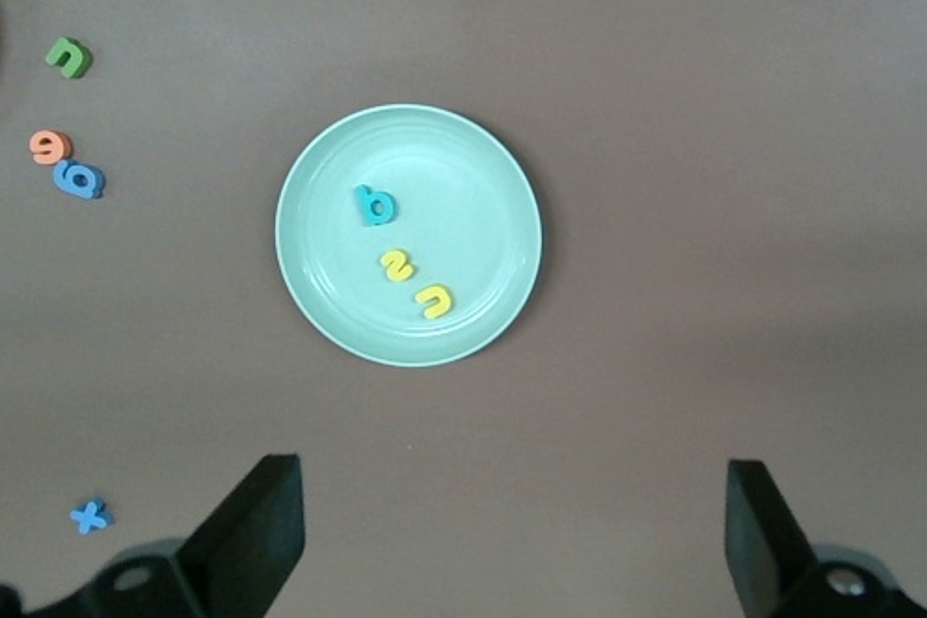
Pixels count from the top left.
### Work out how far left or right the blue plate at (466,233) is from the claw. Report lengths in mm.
64 mm to the left.

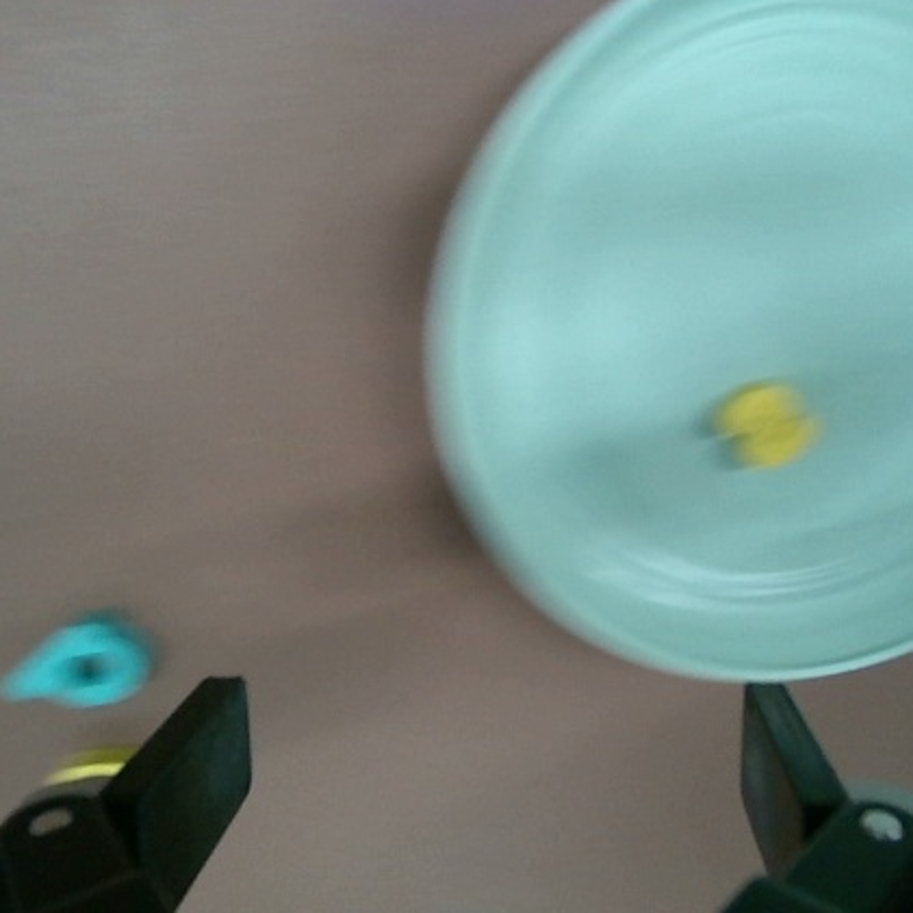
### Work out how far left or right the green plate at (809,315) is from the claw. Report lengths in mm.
82 mm to the right.

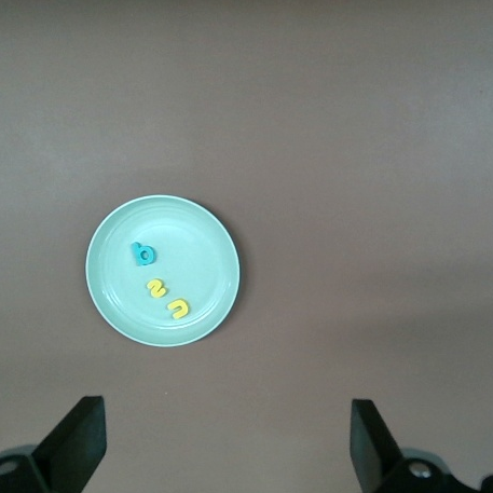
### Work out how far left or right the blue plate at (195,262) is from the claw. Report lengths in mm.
70 mm to the left.

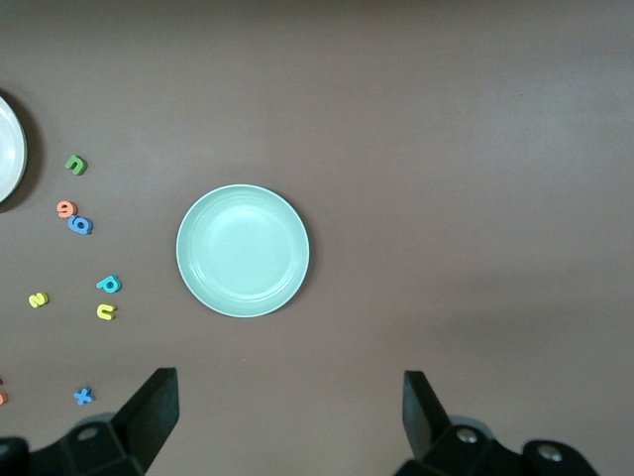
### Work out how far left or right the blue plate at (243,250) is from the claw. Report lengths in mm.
102 mm to the left.

